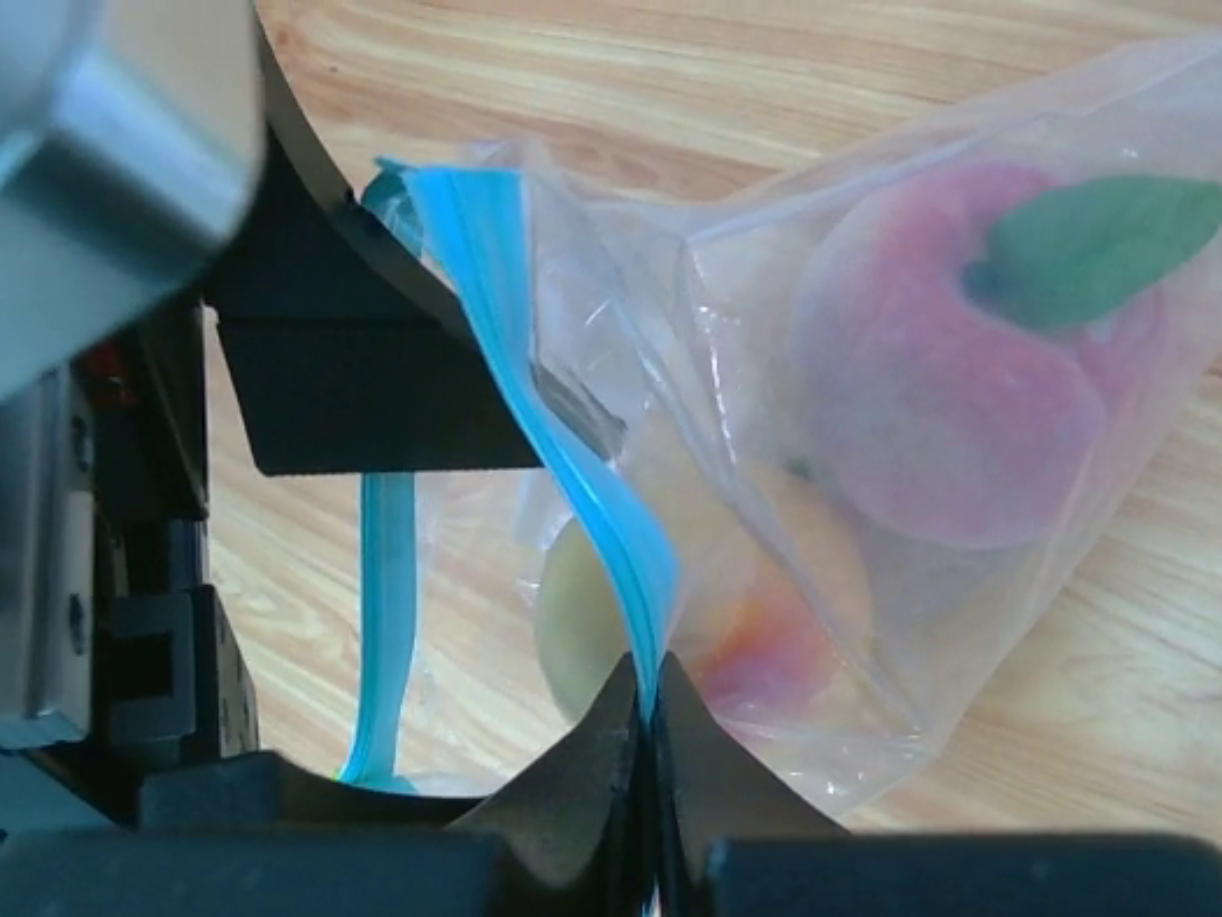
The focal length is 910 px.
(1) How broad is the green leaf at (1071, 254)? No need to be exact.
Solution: Edge to edge, the green leaf at (1071, 254) spans 3 cm.
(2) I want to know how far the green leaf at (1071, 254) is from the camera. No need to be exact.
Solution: The green leaf at (1071, 254) is at a depth of 21 cm.
